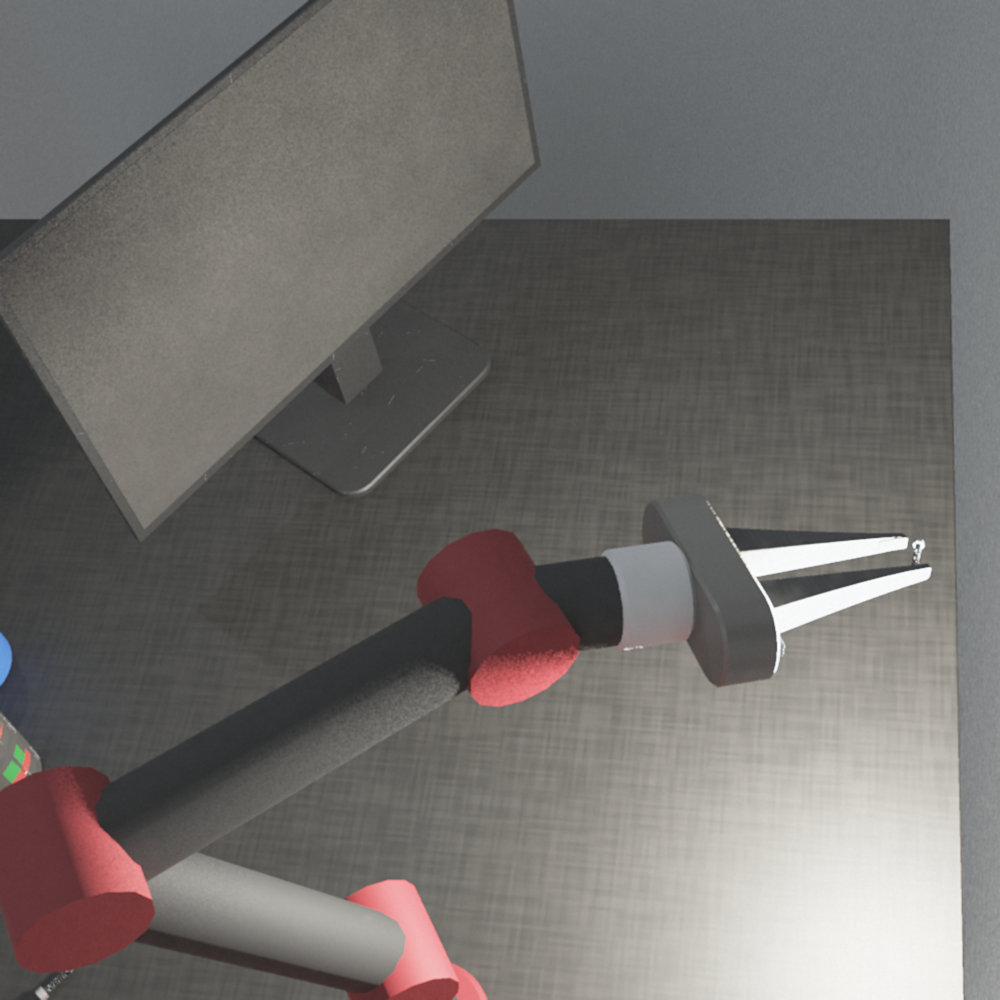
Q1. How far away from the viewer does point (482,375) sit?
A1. I'd say 1.6 meters.

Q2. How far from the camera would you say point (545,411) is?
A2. That's 1.6 meters.

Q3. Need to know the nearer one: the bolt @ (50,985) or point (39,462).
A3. The bolt @ (50,985), it seems.

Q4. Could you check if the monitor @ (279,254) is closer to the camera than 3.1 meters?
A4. Yes

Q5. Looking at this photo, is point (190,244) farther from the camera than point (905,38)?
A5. No

